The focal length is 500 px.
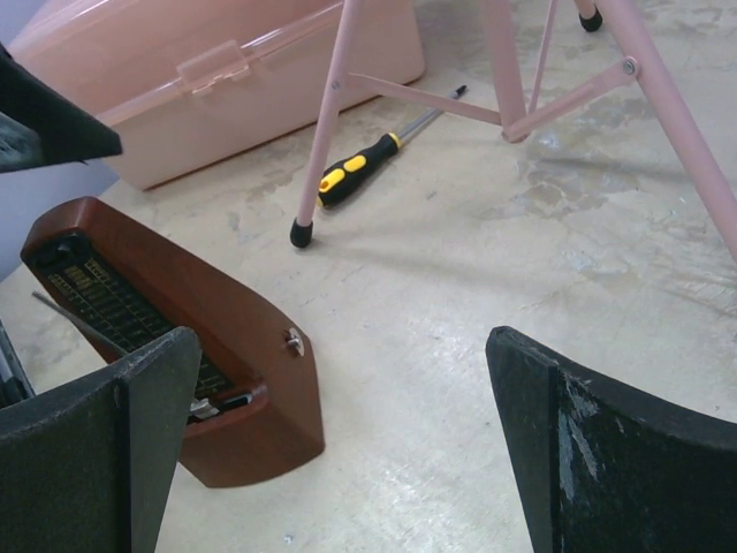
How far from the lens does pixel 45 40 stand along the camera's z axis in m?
0.49

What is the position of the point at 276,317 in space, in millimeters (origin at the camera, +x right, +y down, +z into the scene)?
(-65, 29, 350)

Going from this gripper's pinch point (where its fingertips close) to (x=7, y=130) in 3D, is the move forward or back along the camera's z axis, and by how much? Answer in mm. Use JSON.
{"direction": "forward", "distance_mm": 37}

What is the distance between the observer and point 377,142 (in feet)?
1.61

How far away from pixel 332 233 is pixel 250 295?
0.486 ft

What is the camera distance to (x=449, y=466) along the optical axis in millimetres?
292

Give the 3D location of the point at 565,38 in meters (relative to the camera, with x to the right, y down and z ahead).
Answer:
(0.200, -0.241, 0.516)

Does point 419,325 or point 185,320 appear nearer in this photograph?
point 185,320

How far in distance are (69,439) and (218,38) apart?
19.72 inches

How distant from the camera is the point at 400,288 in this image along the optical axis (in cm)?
39.0

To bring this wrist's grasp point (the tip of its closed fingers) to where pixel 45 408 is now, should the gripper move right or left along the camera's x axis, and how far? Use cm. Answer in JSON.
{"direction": "left", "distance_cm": 4.8}

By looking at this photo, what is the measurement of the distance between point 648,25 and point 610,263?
11.31 inches

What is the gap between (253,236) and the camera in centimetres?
49.8

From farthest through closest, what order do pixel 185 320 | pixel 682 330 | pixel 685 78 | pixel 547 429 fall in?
pixel 685 78, pixel 682 330, pixel 185 320, pixel 547 429

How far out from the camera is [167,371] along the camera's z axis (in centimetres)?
12.1

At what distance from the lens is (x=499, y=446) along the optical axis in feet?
0.95

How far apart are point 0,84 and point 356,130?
0.34 metres

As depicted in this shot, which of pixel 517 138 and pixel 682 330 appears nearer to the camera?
pixel 682 330

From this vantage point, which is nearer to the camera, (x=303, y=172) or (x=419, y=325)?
(x=419, y=325)

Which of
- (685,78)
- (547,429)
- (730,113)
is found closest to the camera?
(547,429)

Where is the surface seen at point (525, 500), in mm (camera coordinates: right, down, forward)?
(38, 55, 122)

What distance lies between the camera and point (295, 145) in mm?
577

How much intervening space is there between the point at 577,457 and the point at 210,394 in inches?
9.32

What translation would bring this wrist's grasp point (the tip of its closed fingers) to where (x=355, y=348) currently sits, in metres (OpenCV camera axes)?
(-0.002, 0.035, 0.220)

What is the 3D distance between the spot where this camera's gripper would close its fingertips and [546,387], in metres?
0.06

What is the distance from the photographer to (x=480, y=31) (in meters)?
0.58

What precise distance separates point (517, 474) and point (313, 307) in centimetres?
29.5
